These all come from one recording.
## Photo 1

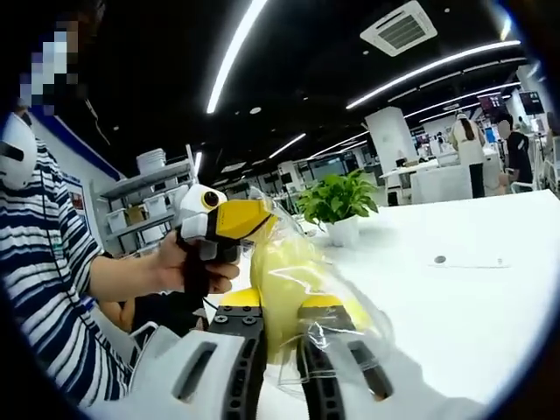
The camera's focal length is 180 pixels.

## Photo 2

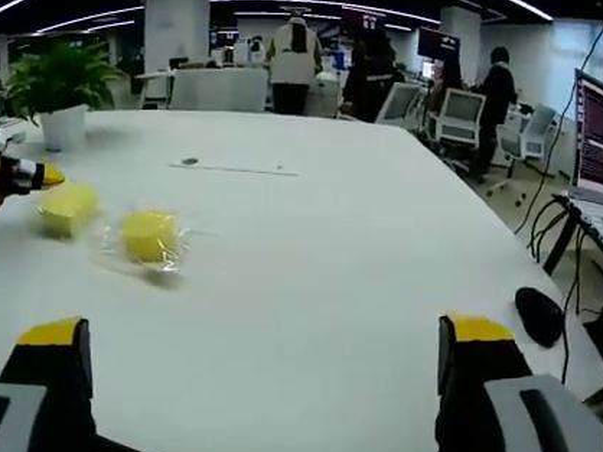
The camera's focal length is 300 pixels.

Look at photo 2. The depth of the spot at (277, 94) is 2.5m.
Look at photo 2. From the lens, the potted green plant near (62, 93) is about 0.6m away.
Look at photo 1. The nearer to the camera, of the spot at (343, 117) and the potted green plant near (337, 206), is the potted green plant near (337, 206).
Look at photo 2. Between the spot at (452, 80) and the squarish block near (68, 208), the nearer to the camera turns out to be the squarish block near (68, 208).
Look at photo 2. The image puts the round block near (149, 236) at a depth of 0.3m.
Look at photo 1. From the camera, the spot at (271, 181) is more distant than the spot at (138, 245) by 2.5m.
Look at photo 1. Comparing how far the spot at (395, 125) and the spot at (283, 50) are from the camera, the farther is the spot at (395, 125).
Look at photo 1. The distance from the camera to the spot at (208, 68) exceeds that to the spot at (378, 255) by 1.2m.
